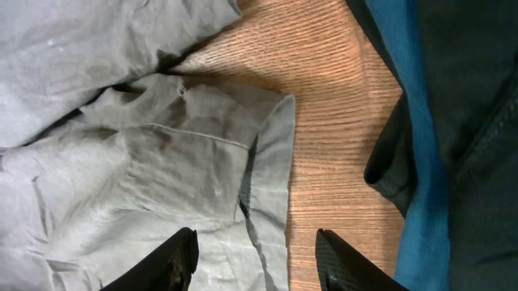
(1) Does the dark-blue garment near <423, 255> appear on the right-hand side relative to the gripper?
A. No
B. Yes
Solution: B
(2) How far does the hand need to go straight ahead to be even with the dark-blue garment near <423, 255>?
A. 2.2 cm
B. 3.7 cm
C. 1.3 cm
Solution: B
